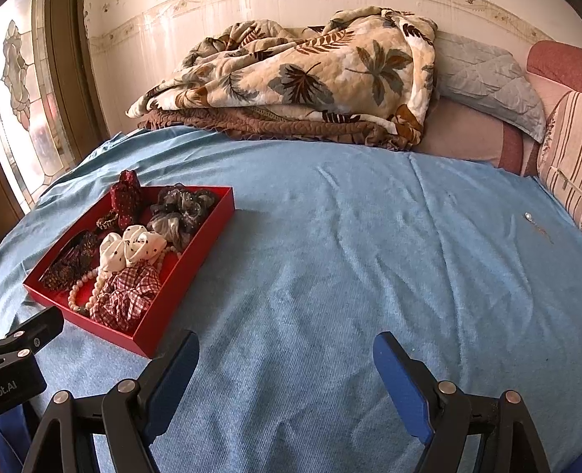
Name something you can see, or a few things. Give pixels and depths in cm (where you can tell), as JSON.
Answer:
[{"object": "white dotted scrunchie", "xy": [132, 245], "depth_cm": 22.5}, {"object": "pearl bracelet", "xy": [82, 286]}, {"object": "blue cloth", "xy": [353, 247], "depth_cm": 29.2}, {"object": "leaf-patterned quilt", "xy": [303, 76], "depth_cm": 48.7}, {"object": "red checked scrunchie", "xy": [126, 295], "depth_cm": 19.2}, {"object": "red tray", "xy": [190, 251], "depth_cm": 24.3}]

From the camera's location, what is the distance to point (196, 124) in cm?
60.9

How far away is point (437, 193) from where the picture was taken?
38.7cm

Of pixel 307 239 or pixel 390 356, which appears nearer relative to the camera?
pixel 390 356

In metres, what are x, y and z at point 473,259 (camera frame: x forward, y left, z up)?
(0.269, -0.236, -0.023)

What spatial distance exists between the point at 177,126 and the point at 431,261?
691 millimetres

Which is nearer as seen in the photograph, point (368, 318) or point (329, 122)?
point (368, 318)

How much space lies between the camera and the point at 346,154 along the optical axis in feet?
1.651

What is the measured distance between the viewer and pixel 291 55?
1.656 feet

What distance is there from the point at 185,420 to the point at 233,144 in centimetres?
57.6

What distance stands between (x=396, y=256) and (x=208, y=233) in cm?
21.7

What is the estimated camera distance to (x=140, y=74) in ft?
2.776

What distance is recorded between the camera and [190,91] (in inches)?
22.30

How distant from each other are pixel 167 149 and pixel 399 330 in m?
0.604

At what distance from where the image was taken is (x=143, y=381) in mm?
65

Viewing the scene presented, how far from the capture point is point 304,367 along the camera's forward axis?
18.0 centimetres

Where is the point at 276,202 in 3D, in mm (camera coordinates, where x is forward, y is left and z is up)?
(368, 21, 50)

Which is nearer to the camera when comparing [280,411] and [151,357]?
[280,411]
